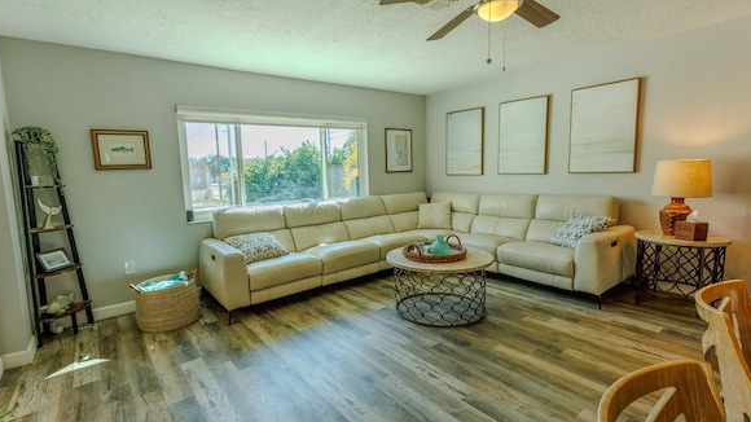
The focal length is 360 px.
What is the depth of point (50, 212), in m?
2.757
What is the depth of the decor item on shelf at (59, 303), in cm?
282.0
